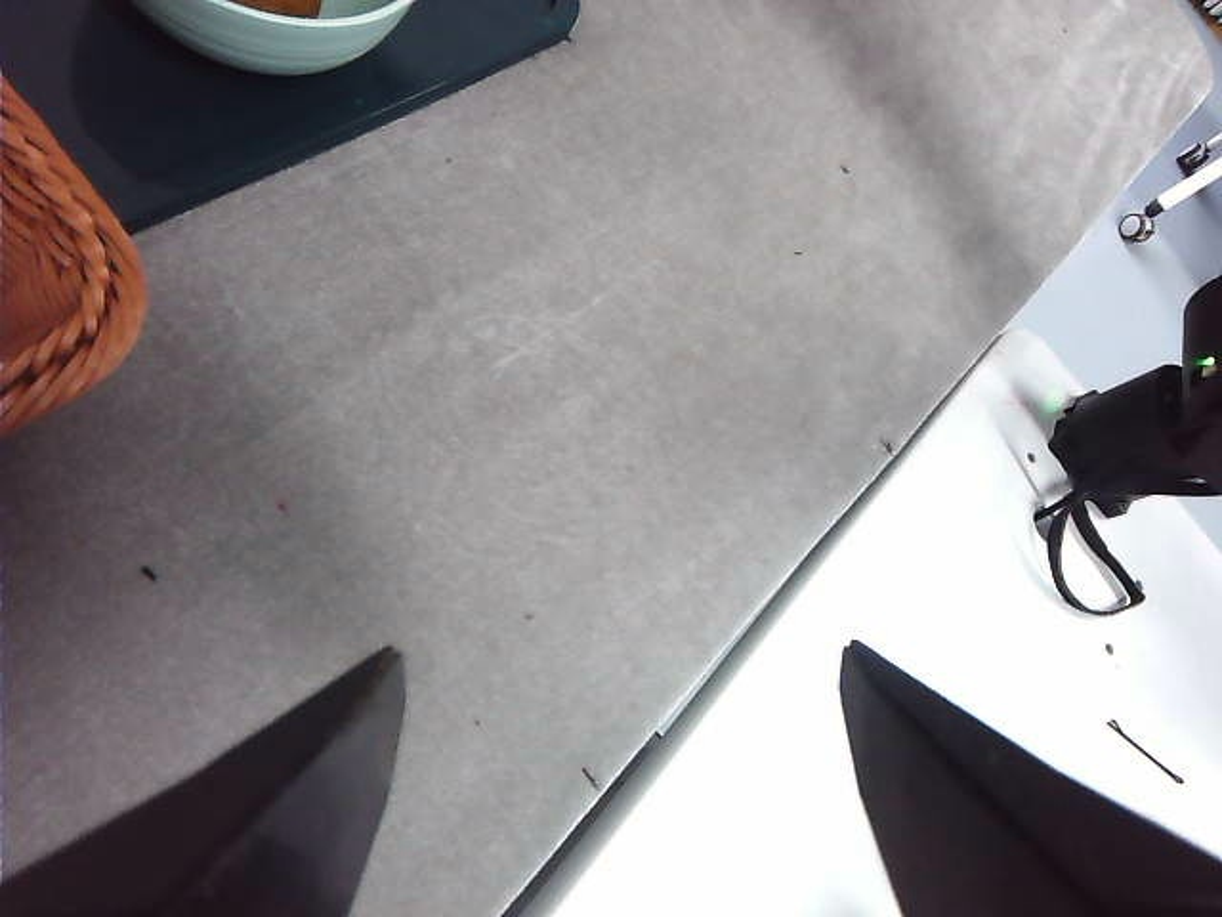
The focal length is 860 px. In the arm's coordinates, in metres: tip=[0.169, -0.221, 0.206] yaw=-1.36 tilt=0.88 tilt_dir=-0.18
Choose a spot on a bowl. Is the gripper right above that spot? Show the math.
Bowl: pixel (279, 29)
Going straight down, the gripper lands at: (388, 776)
Offset right in the image: about -0.072 m
Offset up in the image: about 0.218 m
Image right, in the arm's axes = (cos(yaw), sin(yaw)) = (cos(-1.36), sin(-1.36)) = (0.209, -0.978)
Image up, in the arm's axes = (-sin(yaw), cos(yaw)) = (0.978, 0.209)
Move = offset right * image right + offset up * image up = -0.072 * (0.209, -0.978) + 0.218 * (0.978, 0.209) = (0.198, 0.116) m
Target = tip + move = (0.169, -0.221) + (0.198, 0.116) = (0.367, -0.105) m
Length of the move = sqrt(0.198^2 + 0.116^2) = 0.229 m
Lined up (within 0.02 m)? 0.229 >= 0.02, so no
